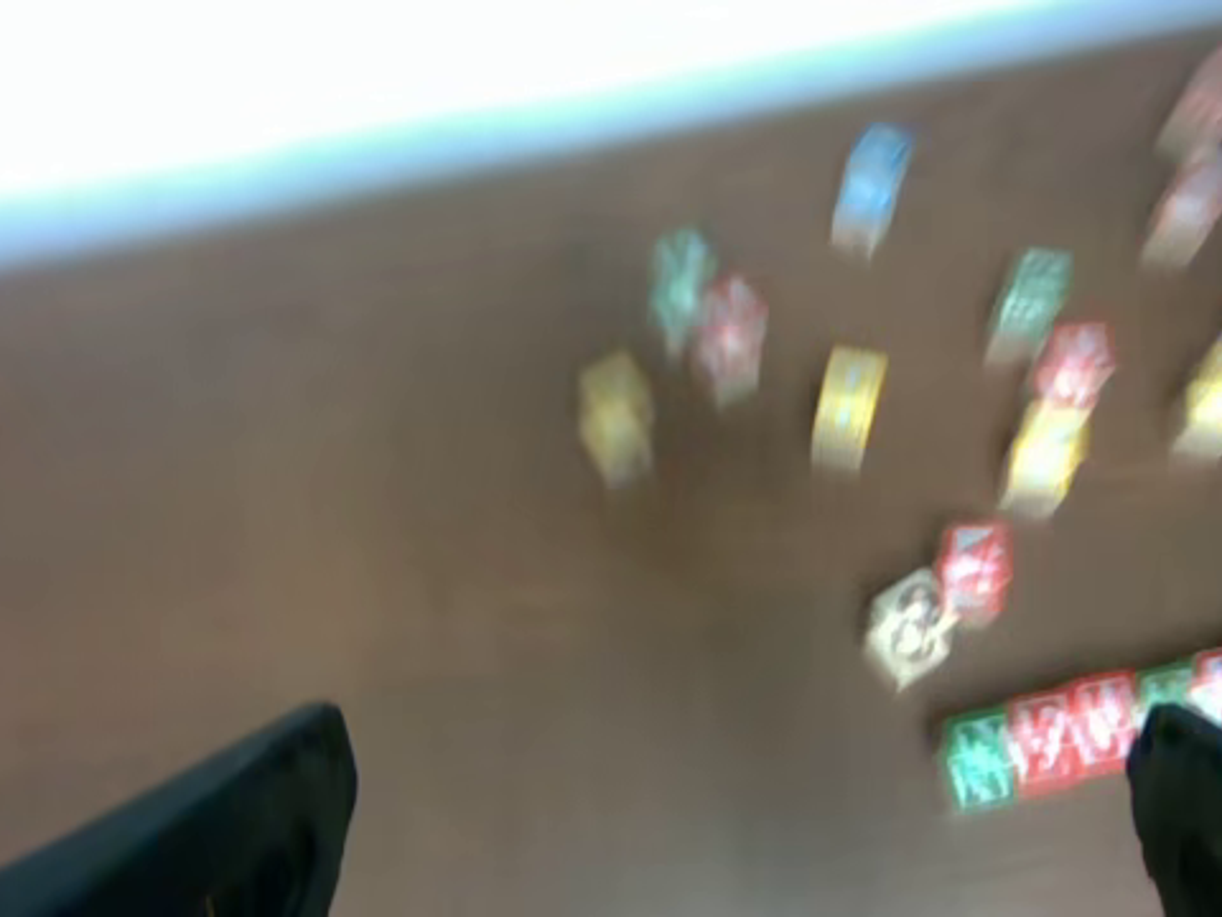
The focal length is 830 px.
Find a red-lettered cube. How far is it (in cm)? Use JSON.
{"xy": [1103, 701], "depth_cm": 37.4}
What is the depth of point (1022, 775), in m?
0.370
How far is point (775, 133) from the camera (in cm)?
54.5
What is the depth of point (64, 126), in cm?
50.0
